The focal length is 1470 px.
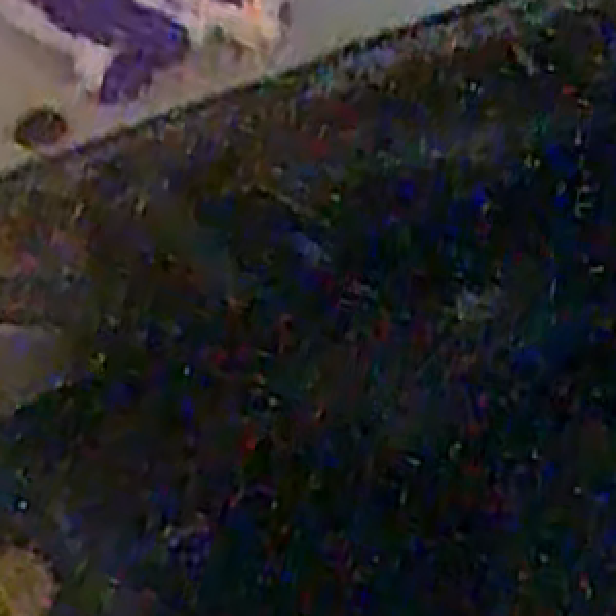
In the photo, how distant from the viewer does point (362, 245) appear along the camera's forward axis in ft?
1.43

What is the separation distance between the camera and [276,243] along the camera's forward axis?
440 millimetres

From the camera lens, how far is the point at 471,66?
1.432ft

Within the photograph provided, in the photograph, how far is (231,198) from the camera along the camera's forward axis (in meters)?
0.43

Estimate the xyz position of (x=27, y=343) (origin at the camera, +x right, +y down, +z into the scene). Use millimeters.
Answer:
(-179, 22, 961)

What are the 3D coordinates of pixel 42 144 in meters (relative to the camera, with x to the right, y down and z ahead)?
(-0.078, -0.048, 0.437)

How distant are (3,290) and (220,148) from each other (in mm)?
562

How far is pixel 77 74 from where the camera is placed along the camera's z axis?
0.41 meters

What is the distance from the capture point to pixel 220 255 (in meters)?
0.46

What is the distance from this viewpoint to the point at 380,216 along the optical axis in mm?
426

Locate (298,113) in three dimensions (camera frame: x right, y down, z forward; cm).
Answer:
(-0.3, -5.5, 41.1)

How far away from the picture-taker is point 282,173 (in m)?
0.42

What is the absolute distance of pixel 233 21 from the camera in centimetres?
40.1
